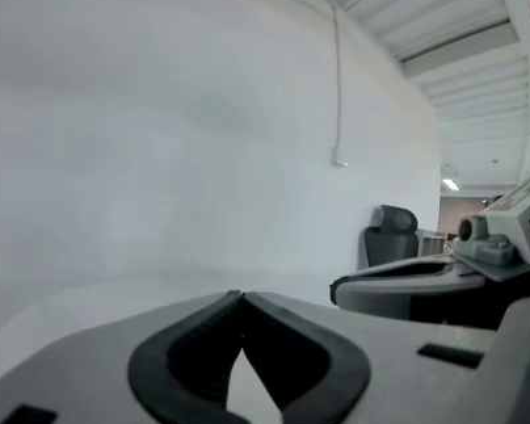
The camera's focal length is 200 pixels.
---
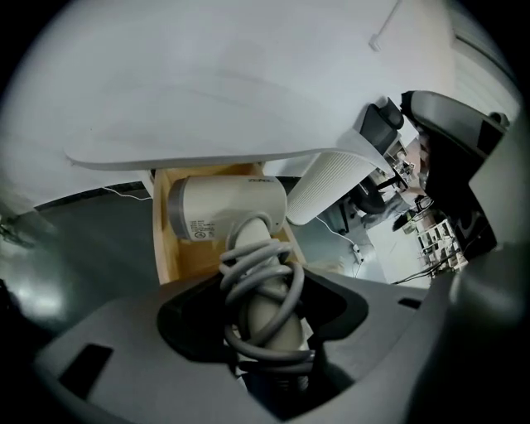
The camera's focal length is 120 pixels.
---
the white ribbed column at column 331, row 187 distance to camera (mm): 672
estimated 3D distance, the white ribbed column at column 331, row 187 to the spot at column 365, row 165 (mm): 220
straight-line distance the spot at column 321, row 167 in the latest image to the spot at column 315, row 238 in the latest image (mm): 622
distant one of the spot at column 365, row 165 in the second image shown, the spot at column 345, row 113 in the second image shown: spot at column 345, row 113 in the second image shown
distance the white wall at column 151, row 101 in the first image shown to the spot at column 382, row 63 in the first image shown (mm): 1768
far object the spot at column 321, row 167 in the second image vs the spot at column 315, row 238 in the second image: spot at column 315, row 238 in the second image
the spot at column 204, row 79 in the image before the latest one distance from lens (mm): 634
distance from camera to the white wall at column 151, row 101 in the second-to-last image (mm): 551
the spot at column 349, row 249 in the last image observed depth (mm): 1081
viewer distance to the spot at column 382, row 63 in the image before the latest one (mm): 1277
